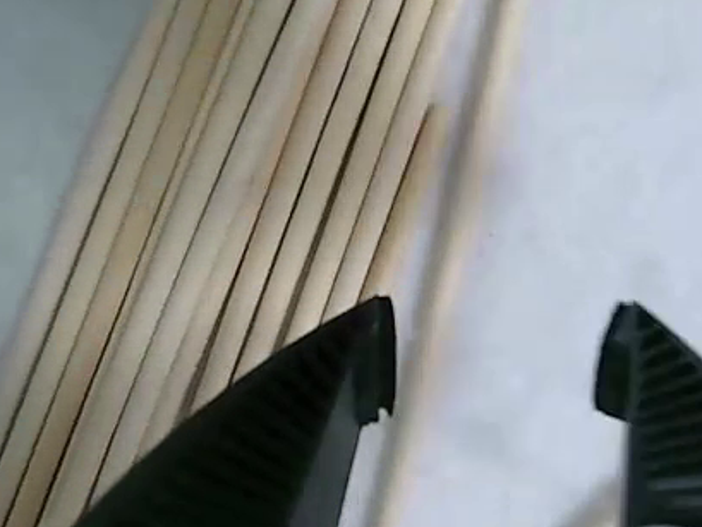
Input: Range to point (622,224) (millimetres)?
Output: Close to 149 mm.
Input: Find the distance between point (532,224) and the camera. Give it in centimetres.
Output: About 15.2 cm.
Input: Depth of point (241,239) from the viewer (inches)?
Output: Roughly 6.3 in.
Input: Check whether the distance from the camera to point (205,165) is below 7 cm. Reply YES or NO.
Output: NO.
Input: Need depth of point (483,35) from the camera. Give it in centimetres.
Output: It's 14.5 cm away.
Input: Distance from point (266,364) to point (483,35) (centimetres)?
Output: Estimated: 7.4 cm.
